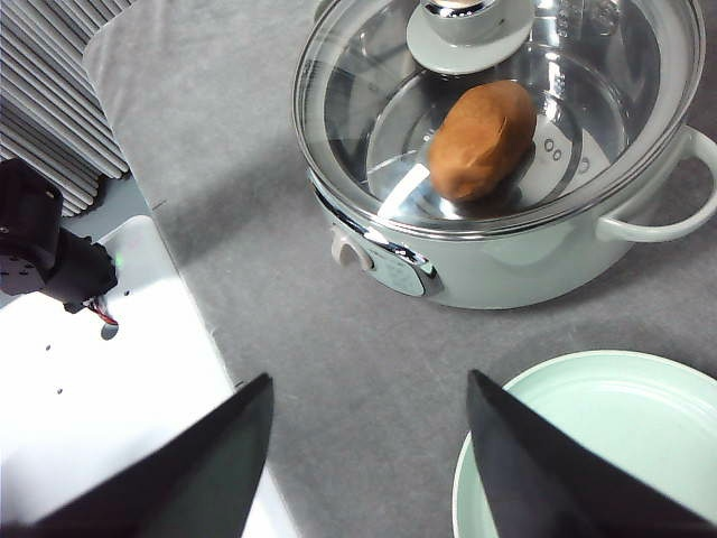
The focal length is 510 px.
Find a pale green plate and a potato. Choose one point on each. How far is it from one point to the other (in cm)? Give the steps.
Pale green plate: pixel (641, 409), depth ≈ 33.0 cm
Potato: pixel (484, 137), depth ≈ 32.9 cm
Offset across the image ≈ 20.4 cm
Depth offset = 33.0 - 32.9 = 0.1 cm
Total distance = sqrt(offset across the image^2 + depth offset^2) = sqrt(20.4^2 + 0.1^2) = 20.4 cm
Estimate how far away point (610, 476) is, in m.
0.08
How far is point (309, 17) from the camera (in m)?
0.57
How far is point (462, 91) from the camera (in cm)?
42.0
